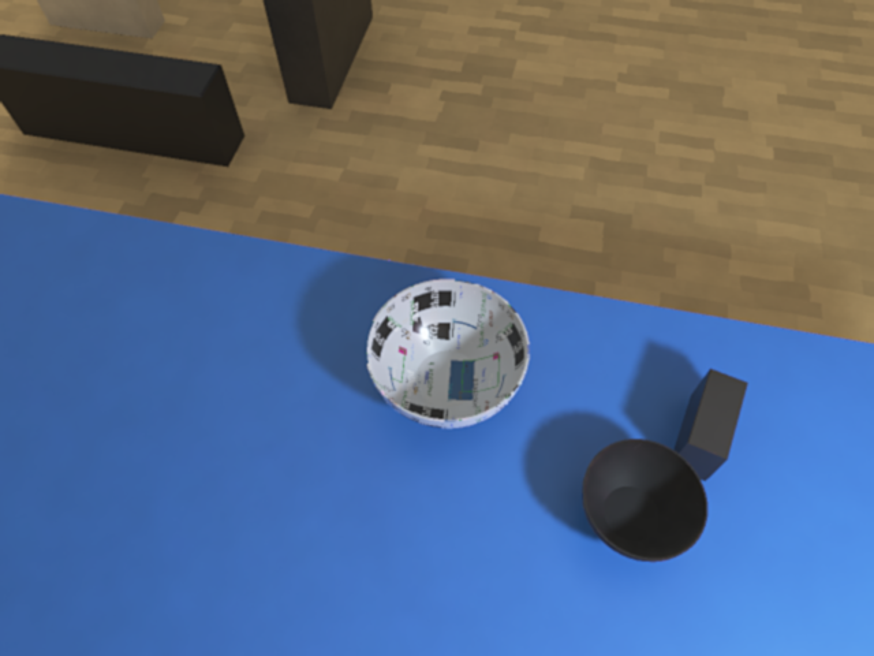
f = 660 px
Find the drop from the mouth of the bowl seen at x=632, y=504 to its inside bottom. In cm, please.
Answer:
4.1
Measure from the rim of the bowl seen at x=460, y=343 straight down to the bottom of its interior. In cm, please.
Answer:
5.6
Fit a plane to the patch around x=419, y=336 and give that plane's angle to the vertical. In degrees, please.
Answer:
48
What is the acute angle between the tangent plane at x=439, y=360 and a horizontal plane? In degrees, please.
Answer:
1
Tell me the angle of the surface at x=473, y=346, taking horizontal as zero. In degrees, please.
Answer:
37
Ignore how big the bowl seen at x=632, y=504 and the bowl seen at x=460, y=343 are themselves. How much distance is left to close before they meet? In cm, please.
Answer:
7.5
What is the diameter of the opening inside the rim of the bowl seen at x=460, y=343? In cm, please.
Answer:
12.8
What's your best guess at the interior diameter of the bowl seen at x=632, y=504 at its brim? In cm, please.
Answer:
8.6
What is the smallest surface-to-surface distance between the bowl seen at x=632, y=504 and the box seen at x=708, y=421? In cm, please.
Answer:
0.9
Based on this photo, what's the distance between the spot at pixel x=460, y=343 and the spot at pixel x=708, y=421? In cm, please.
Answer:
21.1
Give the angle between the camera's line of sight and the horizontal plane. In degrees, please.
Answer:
58
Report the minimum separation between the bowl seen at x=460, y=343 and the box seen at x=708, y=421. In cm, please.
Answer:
13.0
